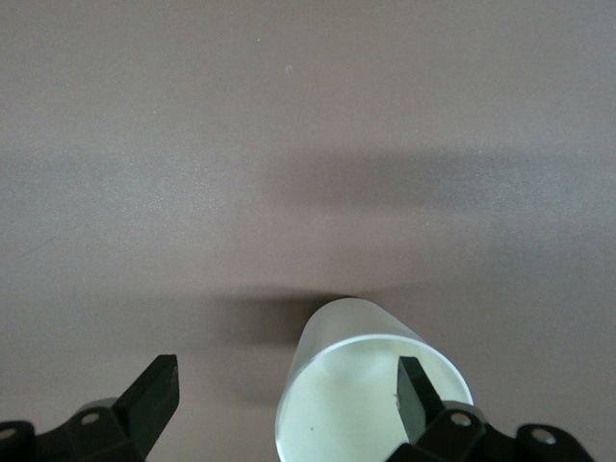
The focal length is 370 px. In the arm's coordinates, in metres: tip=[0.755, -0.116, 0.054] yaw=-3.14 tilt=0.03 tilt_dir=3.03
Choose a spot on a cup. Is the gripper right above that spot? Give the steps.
Cup: pixel (337, 414)
Going straight down, the gripper lands at: (287, 376)
Gap right in the picture ≈ 0.025 m
Gap up in the picture ≈ -0.035 m
Picture right, in the arm's axes = (cos(yaw), sin(yaw)) = (cos(-3.14), sin(-3.14)) = (-1.000, -0.002)
Picture up, in the arm's axes = (-sin(yaw), cos(yaw)) = (0.002, -1.000)
Move = gap right × picture right + gap up × picture up = 0.025 × (-1.000, -0.002) + (-0.035) × (0.002, -1.000) = (-0.025, 0.035) m
Goal = tip + move = (0.755, -0.116) + (-0.025, 0.035) = (0.730, -0.081) m
Distance to move = √((-0.025)² + 0.035²) = 0.043 m
Lined up (within 0.02 m)? 0.043 ≥ 0.02, so no
